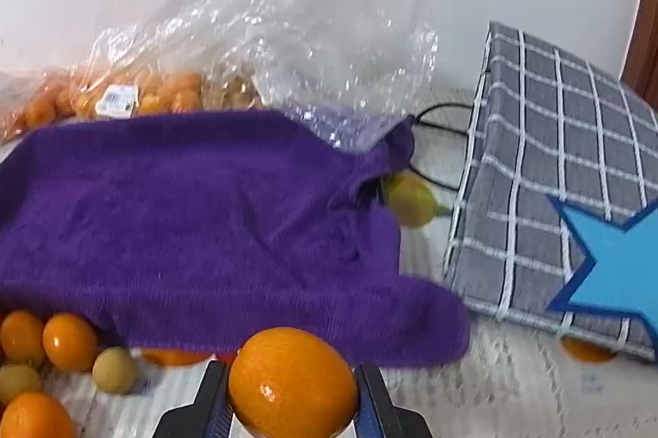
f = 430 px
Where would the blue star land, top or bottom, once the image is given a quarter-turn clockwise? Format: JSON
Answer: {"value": "bottom"}
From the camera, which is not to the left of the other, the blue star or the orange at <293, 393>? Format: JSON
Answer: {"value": "the blue star"}
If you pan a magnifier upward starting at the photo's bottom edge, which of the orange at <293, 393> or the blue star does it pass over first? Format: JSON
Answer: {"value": "the orange"}
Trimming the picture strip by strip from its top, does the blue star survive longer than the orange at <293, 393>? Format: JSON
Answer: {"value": "no"}
